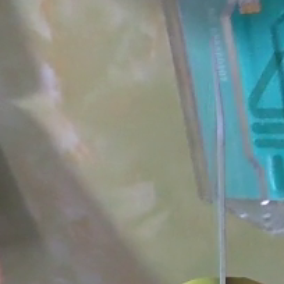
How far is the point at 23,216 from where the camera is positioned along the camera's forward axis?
0.228 m

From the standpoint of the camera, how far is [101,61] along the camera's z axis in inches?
8.38

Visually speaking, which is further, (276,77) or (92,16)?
(92,16)

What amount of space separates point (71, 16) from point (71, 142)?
0.050 metres

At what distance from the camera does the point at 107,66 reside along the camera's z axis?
21.3 centimetres

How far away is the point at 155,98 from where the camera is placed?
8.54 inches

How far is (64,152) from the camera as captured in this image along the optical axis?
0.727ft

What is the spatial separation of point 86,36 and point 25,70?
2.7 cm

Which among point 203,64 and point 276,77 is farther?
point 203,64

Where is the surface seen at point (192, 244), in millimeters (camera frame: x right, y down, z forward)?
(22, 43, 233)

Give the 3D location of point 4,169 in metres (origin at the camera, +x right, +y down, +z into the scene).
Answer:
(-0.053, 0.010, 0.223)

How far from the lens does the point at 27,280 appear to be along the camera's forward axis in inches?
9.26

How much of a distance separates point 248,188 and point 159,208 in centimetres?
4.0

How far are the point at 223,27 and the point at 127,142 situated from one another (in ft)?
0.203

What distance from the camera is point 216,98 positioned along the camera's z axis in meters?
0.205

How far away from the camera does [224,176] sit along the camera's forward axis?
216 mm

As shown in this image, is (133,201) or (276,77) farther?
(133,201)
